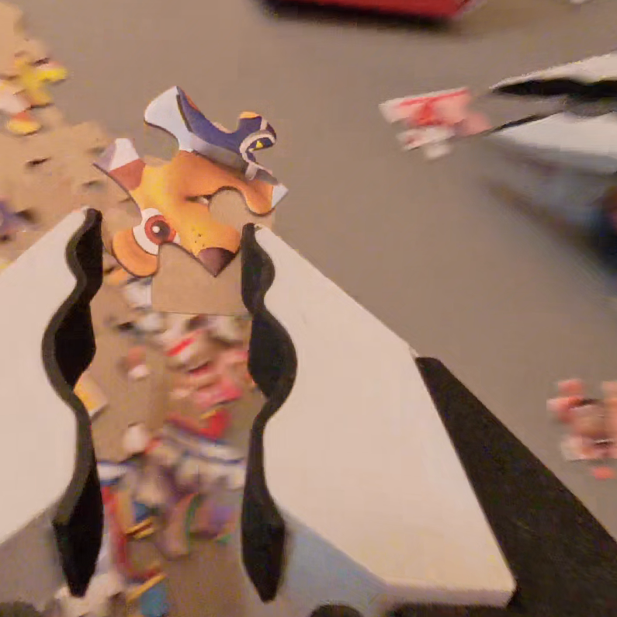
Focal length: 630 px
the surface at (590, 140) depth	14.0 in.
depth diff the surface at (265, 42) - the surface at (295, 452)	10.3 in.
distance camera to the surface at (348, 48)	15.2 in.
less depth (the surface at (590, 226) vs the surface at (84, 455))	The surface at (84, 455).
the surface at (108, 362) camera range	8.5 in.
